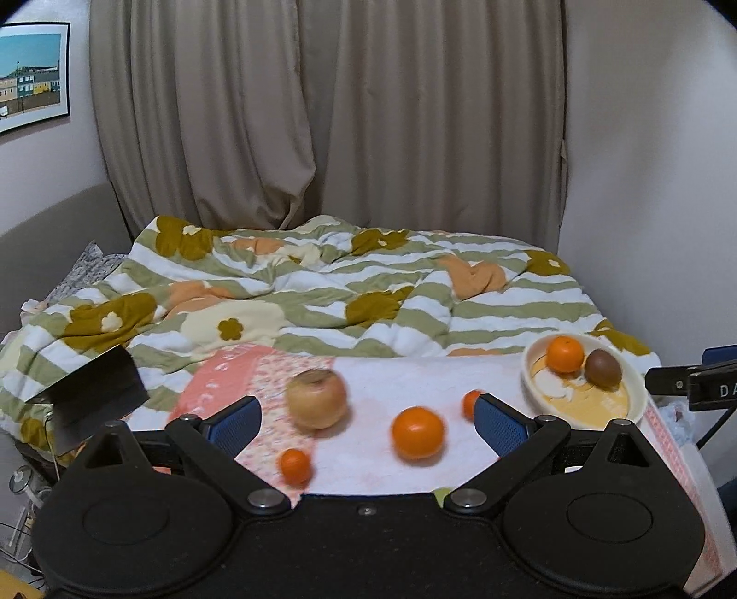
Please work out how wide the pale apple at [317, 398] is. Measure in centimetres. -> 7.2cm
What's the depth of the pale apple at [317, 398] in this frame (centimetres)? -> 36.2cm
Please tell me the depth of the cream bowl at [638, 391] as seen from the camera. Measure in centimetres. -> 37.2cm
